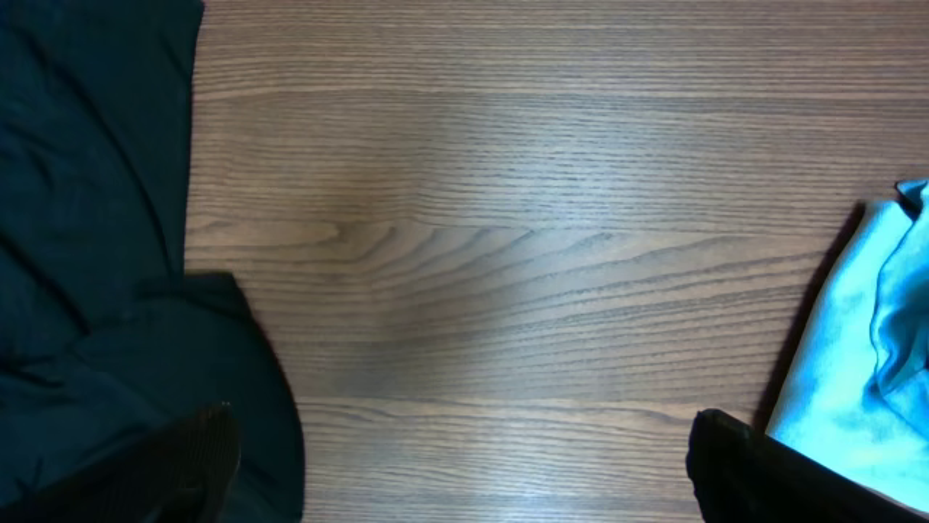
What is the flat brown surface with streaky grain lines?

It is a wooden surface, like a tabletop.

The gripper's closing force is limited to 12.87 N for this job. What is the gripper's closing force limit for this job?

12.87 N

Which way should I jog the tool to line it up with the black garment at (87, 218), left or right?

Left.

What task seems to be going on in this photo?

Handling cloth items, perhaps folding or sorting

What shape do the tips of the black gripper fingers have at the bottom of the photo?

The tips are rounded and blunt.

